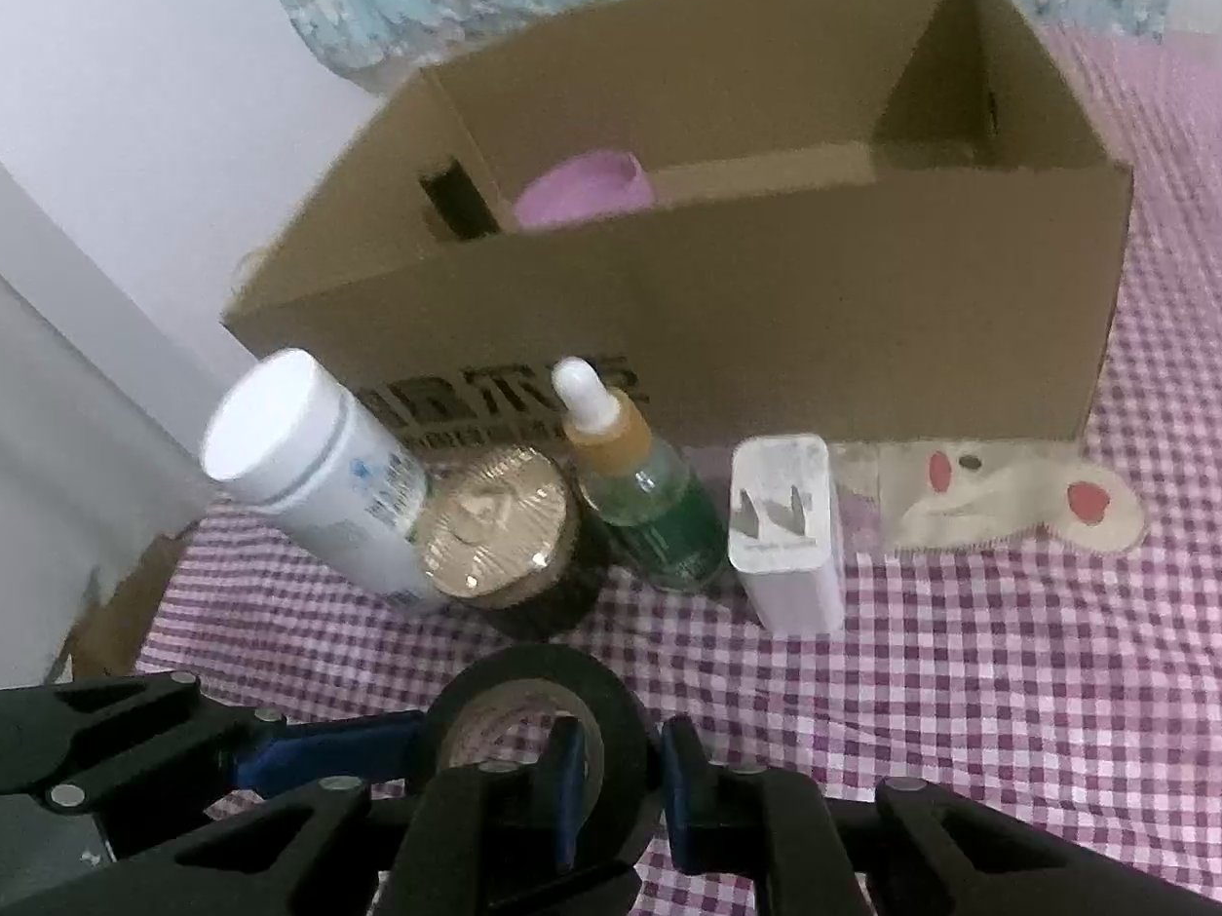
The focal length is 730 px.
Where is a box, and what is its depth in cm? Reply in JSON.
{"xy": [880, 236], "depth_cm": 16.4}
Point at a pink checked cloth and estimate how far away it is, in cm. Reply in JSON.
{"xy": [1194, 706], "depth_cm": 16.8}
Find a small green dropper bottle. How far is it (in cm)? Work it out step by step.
Position in the image: (641, 487)
Edge pixels: (589, 503), (671, 446)
Apparent size = √((671 - 589)² + (503 - 446)²) = 100 px
Physical size ≈ 3.0 cm
Distance = focal length · physical size / apparent size = 730 · 3.0 / 100 = 21.9 cm
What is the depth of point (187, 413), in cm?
96.2
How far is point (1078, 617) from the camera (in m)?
0.197
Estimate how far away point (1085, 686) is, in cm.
18.7
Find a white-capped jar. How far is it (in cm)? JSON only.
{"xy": [295, 447], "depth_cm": 20.8}
